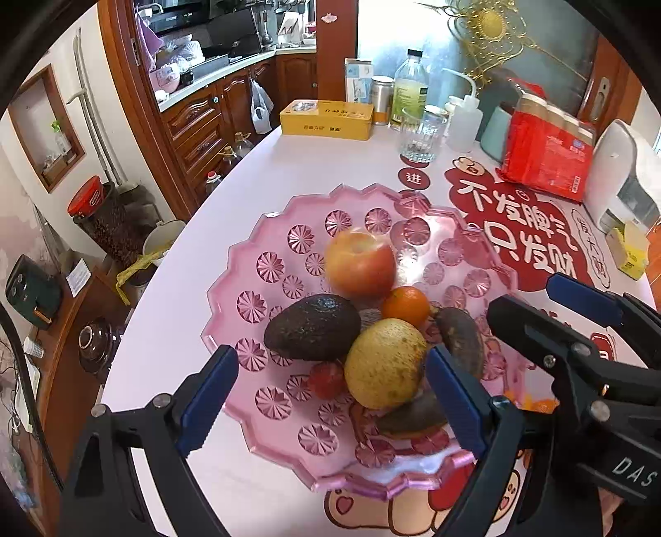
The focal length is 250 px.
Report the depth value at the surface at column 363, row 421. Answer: 0.180 m
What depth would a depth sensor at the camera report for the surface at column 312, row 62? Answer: 1.333 m
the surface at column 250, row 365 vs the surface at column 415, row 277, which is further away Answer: The surface at column 415, row 277
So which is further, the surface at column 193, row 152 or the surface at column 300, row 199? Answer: The surface at column 193, row 152
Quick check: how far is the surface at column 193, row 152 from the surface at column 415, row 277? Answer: 1.308 m
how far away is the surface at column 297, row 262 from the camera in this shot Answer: 0.250 m
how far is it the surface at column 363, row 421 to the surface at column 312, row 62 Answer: 2.049 m
